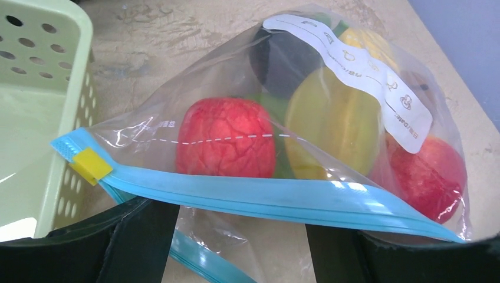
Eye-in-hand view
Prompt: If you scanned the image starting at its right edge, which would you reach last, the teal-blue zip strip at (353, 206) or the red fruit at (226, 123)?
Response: the red fruit

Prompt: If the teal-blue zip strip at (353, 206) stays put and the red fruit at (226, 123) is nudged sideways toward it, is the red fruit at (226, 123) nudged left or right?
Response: right

